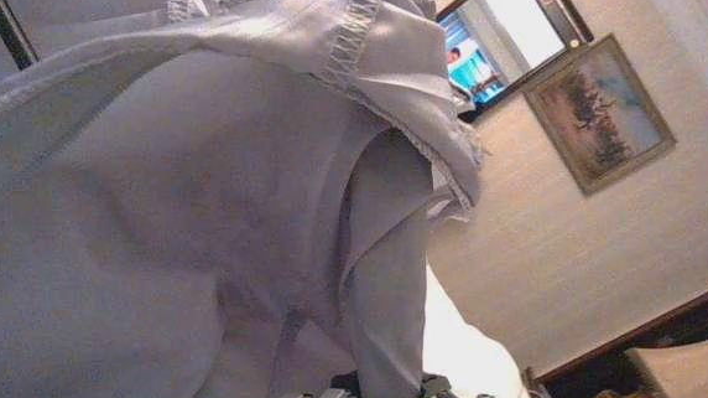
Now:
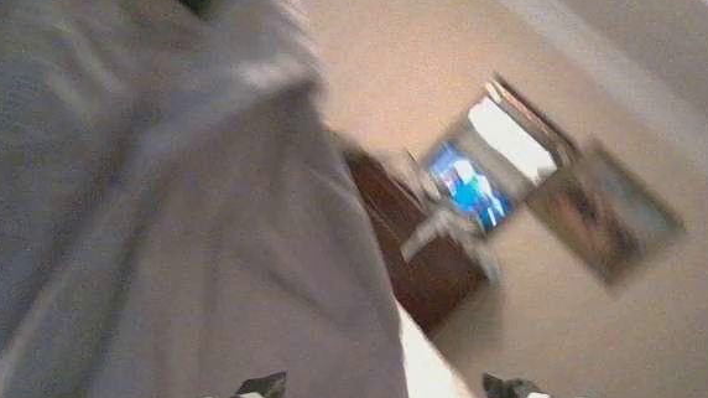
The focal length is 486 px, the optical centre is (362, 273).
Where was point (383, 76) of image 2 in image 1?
out of view
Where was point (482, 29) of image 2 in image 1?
out of view
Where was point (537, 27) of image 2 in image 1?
out of view
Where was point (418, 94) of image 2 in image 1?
out of view
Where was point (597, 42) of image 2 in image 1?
out of view
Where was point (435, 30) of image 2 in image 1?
out of view
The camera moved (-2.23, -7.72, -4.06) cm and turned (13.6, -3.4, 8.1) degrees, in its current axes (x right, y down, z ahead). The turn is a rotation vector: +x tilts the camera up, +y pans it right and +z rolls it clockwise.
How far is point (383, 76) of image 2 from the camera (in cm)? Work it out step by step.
Match in image 1: out of view, so can't triangulate
Estimated depth ≈ 308.8 cm
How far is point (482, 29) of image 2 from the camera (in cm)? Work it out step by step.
Match in image 1: out of view, so can't triangulate
Estimated depth ≈ 288.0 cm
